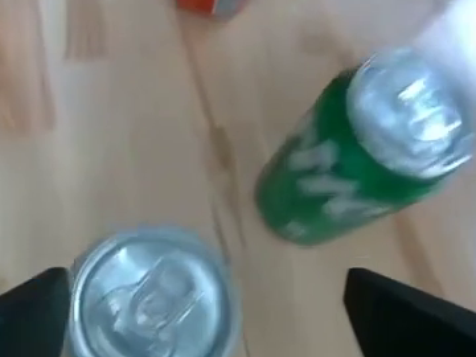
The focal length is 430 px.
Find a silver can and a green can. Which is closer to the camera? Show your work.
Silver can: pixel (155, 320), depth ≈ 14.0 cm
Green can: pixel (374, 148), depth ≈ 16.4 cm
Compare the depths: 14.0 < 16.4
Closer to the camera: silver can
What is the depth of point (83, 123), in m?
0.285
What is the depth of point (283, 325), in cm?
26.4
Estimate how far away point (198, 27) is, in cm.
31.4
